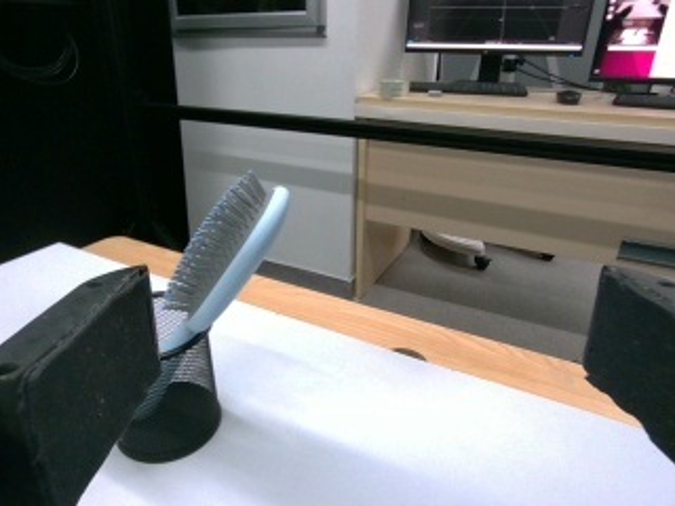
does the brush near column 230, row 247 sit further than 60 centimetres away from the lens no
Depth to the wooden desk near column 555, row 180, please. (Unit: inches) I'd say 50.6 inches.
